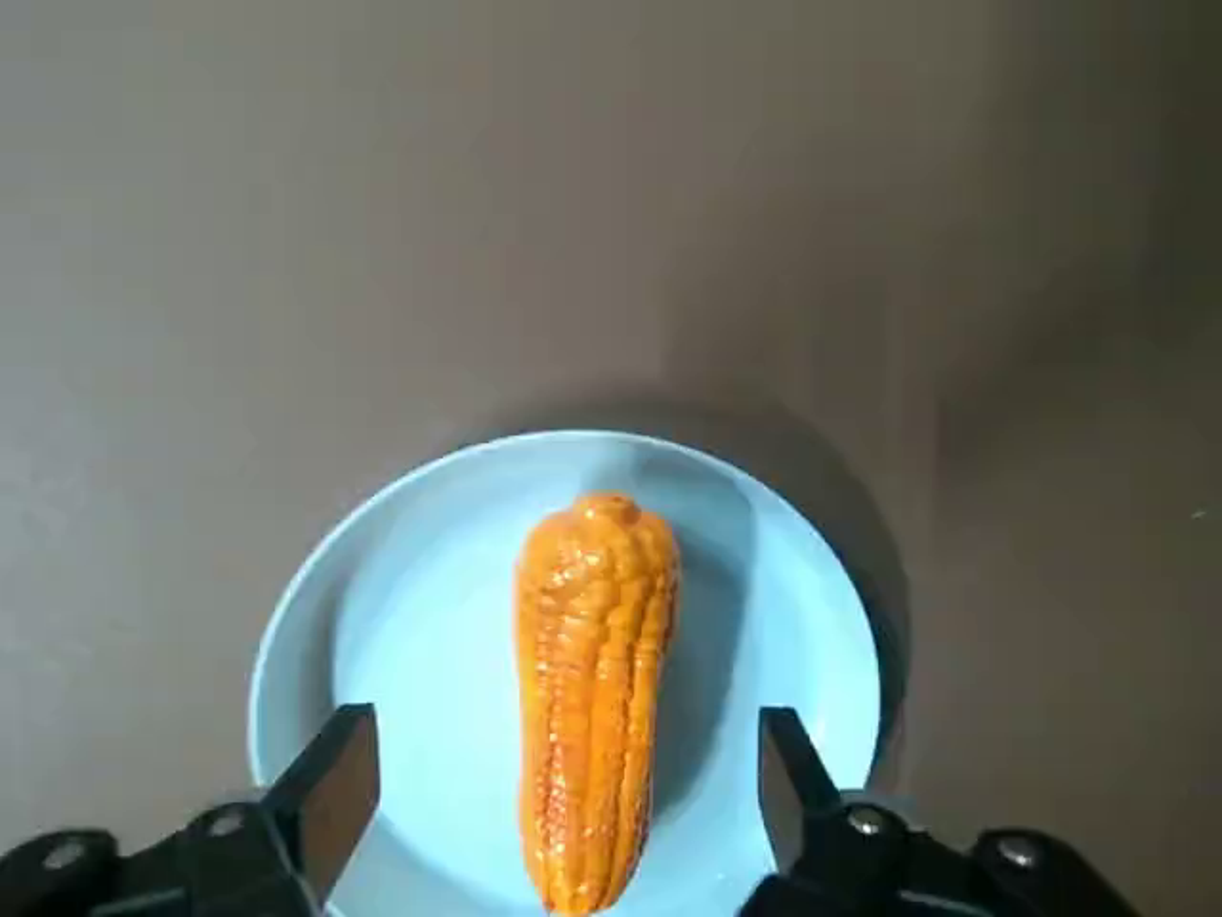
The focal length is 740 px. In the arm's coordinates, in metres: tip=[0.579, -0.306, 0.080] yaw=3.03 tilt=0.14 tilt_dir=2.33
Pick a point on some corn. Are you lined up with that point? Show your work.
Corn: pixel (598, 648)
Spot straight below the gripper: (565, 646)
Error right in the picture ≈ 0.008 m
Error up in the picture ≈ -0.001 m
Picture right, in the arm's axes = (cos(yaw), sin(yaw)) = (cos(3.03), sin(3.03)) = (-0.994, 0.111)
Picture up, in the arm's axes = (-sin(yaw), cos(yaw)) = (-0.111, -0.994)
Move = error right × picture right + error up × picture up = 0.008 × (-0.994, 0.111) + (-0.001) × (-0.111, -0.994) = (-0.008, 0.002) m
Target = tip + move = (0.579, -0.306) + (-0.008, 0.002) = (0.571, -0.304) m
Distance to move = √((-0.008)² + 0.002²) = 0.008 m
Lined up (within 0.02 m)? 0.008 < 0.02, so yes
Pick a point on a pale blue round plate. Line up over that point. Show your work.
Pale blue round plate: pixel (785, 612)
Spot straight below the gripper: (565, 646)
Error right in the picture ≈ 0.068 m
Error up in the picture ≈ -0.007 m (as if seen from straight overhead; perspective puts the point's pixel above the landing spot)
Picture right, in the arm's axes = (cos(yaw), sin(yaw)) = (cos(3.03), sin(3.03)) = (-0.994, 0.111)
Picture up, in the arm's axes = (-sin(yaw), cos(yaw)) = (-0.111, -0.994)
Move = error right × picture right + error up × picture up = 0.068 × (-0.994, 0.111) + (-0.007) × (-0.111, -0.994) = (-0.067, 0.015) m
Target = tip + move = (0.579, -0.306) + (-0.067, 0.015) = (0.512, -0.291) m
Distance to move = √((-0.067)² + 0.015²) = 0.069 m
Lined up already (within 0.02 m)? 0.069 ≥ 0.02, so no
